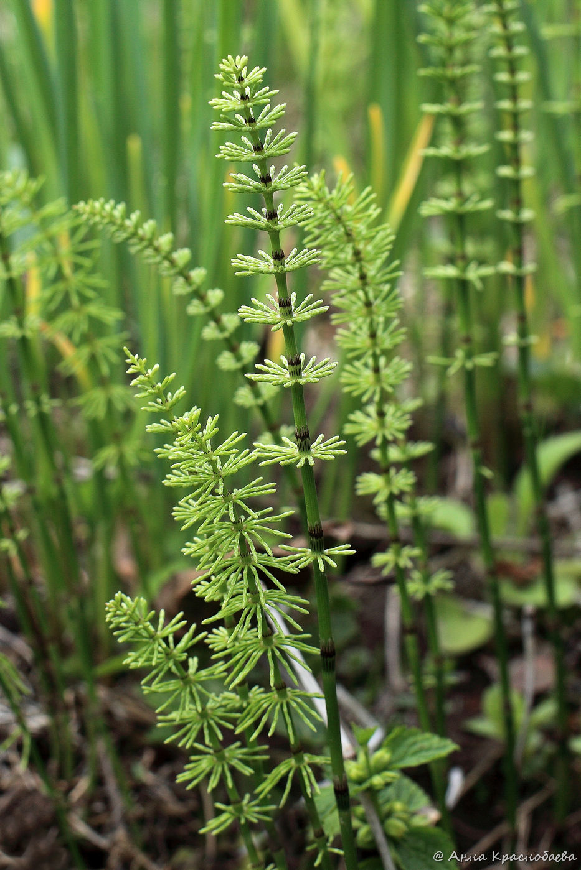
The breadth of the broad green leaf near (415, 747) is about 13 mm.
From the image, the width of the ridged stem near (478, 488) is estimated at 4 mm.
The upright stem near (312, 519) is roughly 4 mm across.
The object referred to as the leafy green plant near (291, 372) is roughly 228 mm long.
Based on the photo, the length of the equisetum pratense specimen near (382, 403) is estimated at 222 mm.
